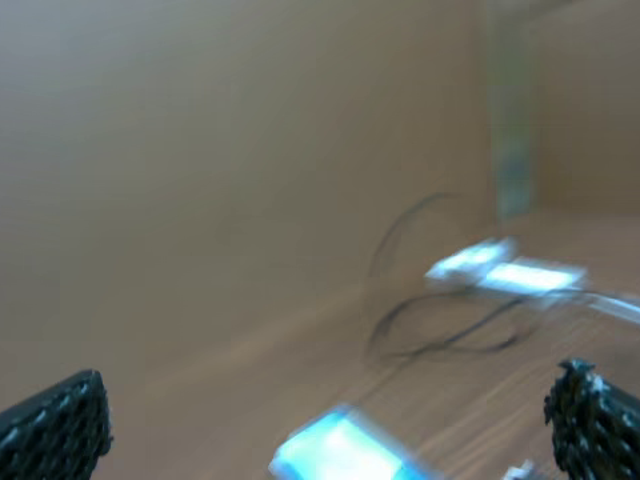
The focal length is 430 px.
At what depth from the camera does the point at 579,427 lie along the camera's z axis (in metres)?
0.09

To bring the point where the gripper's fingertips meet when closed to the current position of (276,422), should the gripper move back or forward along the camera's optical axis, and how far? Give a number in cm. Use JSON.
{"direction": "forward", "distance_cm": 36.4}

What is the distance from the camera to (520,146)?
1038 mm

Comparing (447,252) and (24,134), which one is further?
(447,252)

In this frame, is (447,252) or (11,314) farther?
(447,252)

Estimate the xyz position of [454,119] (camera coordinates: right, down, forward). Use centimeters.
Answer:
(28.5, -25.7, 92.2)

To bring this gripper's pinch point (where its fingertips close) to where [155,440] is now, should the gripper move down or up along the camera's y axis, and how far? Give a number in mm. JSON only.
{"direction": "down", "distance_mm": 183}

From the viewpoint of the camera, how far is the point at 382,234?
2.750 ft

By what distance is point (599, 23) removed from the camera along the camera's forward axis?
0.84 meters

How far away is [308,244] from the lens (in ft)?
2.47

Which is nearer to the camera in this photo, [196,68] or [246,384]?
[246,384]

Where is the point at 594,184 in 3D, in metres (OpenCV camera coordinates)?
(0.588, -0.119, 0.926)

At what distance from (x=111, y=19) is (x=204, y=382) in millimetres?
490

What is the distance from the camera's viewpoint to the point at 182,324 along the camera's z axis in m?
0.64

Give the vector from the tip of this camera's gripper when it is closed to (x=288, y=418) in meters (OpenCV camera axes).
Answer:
(-0.032, 0.157, 0.368)

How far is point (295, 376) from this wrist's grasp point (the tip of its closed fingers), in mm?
465

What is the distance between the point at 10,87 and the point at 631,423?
64.4 centimetres

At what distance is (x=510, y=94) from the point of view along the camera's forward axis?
1019mm

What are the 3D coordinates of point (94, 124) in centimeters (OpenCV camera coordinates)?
(-29.5, -15.1, 56.1)

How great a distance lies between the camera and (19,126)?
517mm

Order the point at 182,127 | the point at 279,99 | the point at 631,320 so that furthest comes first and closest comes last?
the point at 279,99, the point at 182,127, the point at 631,320

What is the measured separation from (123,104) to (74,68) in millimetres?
69

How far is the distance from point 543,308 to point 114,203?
0.60 m

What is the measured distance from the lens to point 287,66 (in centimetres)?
70.3

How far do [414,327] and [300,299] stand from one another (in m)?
0.22

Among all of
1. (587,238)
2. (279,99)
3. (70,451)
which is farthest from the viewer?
(587,238)

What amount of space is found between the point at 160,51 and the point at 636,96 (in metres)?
0.85
